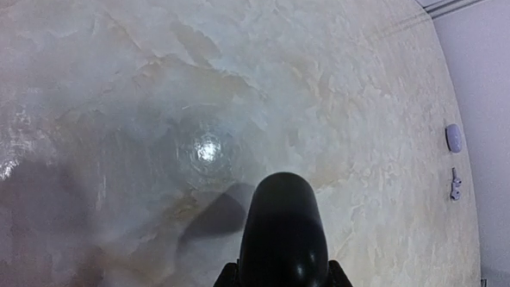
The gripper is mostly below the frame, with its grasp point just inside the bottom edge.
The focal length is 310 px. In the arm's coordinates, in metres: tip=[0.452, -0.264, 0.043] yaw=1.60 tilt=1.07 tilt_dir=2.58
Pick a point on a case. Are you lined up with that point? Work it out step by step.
Case: at (283, 244)
Going straight down, the gripper lands at: (221, 266)
Offset right in the image: about -0.019 m (measured in the arm's xy plane; from this camera angle, the point appears right of the landing spot)
Offset up in the image: about 0.012 m
Image right, in the arm's axes = (cos(yaw), sin(yaw)) = (cos(1.60), sin(1.60)) = (-0.029, 1.000)
Image up, in the arm's axes = (-sin(yaw), cos(yaw)) = (-1.000, -0.029)
Move = offset right * image right + offset up * image up = -0.019 * (-0.029, 1.000) + 0.012 * (-1.000, -0.029) = (-0.011, -0.019) m
New position = tip + move = (0.452, -0.264) + (-0.011, -0.019) = (0.441, -0.283) m
Length of the move = sqrt((-0.011)^2 + (-0.019)^2) = 0.022 m
Lined up (within 0.02 m)? 0.022 >= 0.02, so no
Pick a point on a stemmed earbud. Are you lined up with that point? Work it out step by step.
Stemmed earbud: at (456, 186)
Going straight down, the gripper lands at: (221, 266)
Offset right in the image: about 0.432 m
Offset up in the image: about 0.063 m
Image right, in the arm's axes = (cos(yaw), sin(yaw)) = (cos(1.60), sin(1.60)) = (-0.029, 1.000)
Image up, in the arm's axes = (-sin(yaw), cos(yaw)) = (-1.000, -0.029)
Move = offset right * image right + offset up * image up = 0.432 * (-0.029, 1.000) + 0.063 * (-1.000, -0.029) = (-0.076, 0.430) m
New position = tip + move = (0.452, -0.264) + (-0.076, 0.430) = (0.376, 0.166) m
Length of the move = sqrt((-0.076)^2 + 0.430^2) = 0.437 m
Lined up (within 0.02 m)? 0.437 >= 0.02, so no
